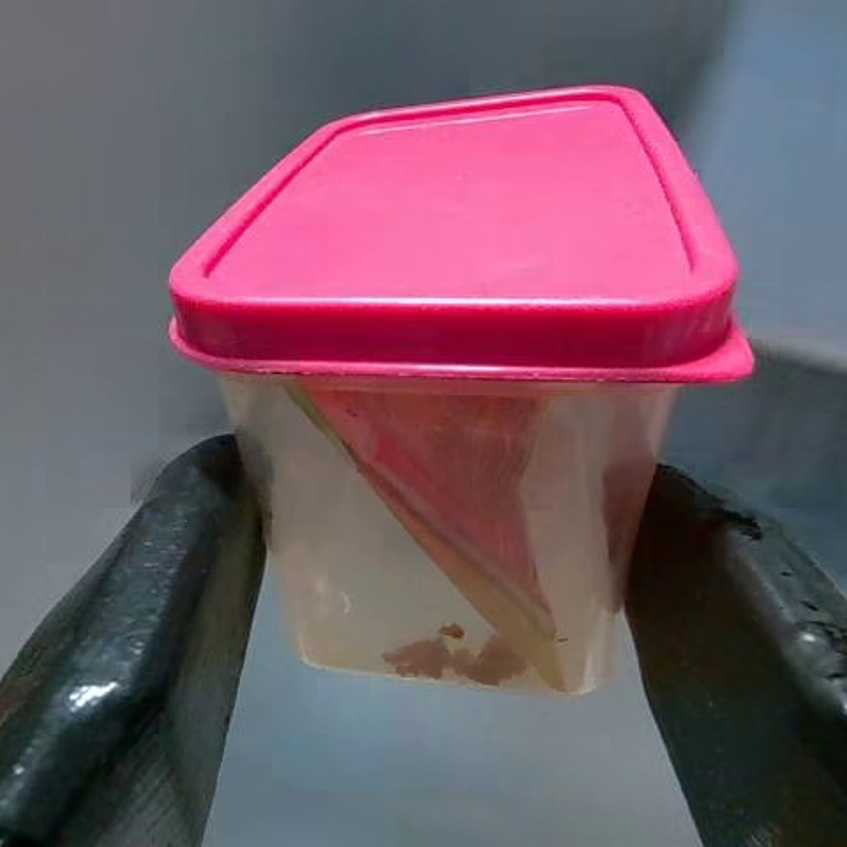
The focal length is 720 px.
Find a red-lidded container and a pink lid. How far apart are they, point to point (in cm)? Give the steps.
Red-lidded container: pixel (452, 313), depth ≈ 6.7 cm
Pink lid: pixel (523, 237), depth ≈ 8.1 cm
Gap in the image plane ≈ 1.4 cm
Depth gap = 8.1 − 6.7 = 1.4 cm
Distance = √(gap in the image plane² + depth gap²) = √(1.4² + 1.4²) = 2.0 cm
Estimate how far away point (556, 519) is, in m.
0.083
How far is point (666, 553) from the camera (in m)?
0.085
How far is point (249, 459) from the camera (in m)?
0.089
